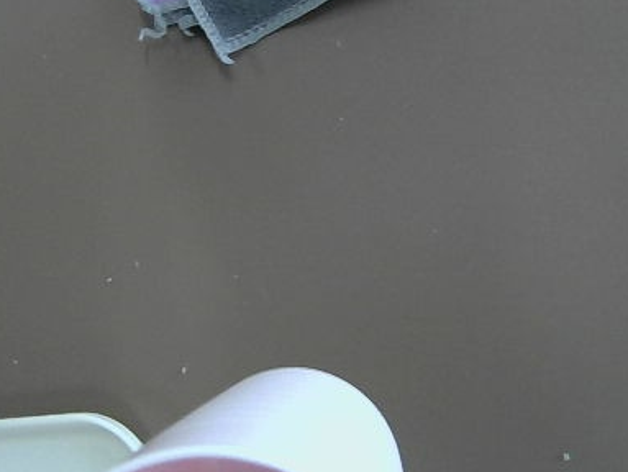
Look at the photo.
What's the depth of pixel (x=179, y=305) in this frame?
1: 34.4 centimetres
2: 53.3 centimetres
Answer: 1
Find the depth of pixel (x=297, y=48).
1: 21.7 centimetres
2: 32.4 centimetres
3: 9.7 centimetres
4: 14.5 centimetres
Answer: 2
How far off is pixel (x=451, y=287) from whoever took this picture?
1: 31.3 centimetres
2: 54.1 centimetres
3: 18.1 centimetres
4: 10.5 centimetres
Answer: 1
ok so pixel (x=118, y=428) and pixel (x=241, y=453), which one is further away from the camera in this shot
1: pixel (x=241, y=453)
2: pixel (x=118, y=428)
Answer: 2
